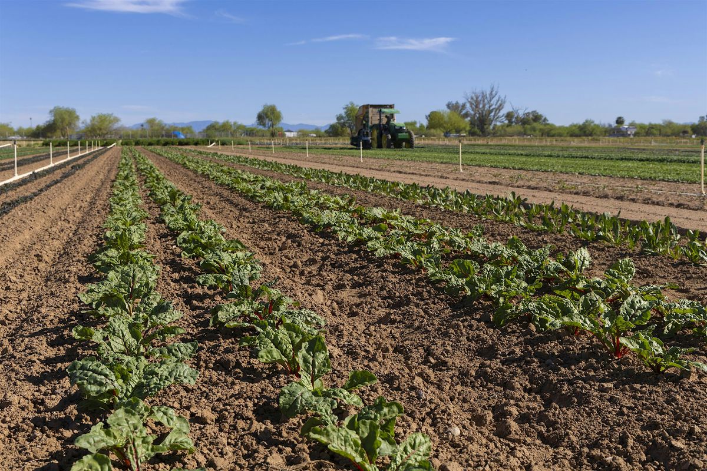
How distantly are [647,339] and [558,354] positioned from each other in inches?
27.6

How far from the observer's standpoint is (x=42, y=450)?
11.2 ft

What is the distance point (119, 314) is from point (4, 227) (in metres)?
6.97

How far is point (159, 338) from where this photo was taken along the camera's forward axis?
479 cm

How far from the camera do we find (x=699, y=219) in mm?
11477

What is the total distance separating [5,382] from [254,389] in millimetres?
1857

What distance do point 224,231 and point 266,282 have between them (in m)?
3.08

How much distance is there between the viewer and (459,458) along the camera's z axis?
11.6 feet

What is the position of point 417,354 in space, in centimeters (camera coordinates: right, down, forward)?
(56, 104, 504)

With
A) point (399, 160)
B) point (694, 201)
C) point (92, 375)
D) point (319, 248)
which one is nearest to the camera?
point (92, 375)

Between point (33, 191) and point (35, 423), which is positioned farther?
point (33, 191)

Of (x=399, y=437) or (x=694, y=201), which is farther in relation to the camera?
(x=694, y=201)

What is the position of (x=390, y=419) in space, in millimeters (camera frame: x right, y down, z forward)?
(220, 1083, 3396)

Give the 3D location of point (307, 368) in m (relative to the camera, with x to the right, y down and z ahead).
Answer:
(-0.33, 0.96, 4.16)

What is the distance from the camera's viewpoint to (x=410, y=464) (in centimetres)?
308

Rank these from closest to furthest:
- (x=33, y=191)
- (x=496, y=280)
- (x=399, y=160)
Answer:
1. (x=496, y=280)
2. (x=33, y=191)
3. (x=399, y=160)

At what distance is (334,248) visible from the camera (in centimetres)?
891

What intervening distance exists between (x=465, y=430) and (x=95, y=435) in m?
2.27

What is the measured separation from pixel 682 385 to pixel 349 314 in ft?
10.3

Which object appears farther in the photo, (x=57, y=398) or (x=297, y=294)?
(x=297, y=294)

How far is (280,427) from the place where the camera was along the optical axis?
3.74 metres

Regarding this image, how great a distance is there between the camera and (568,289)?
238 inches

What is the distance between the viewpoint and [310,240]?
9.54 meters
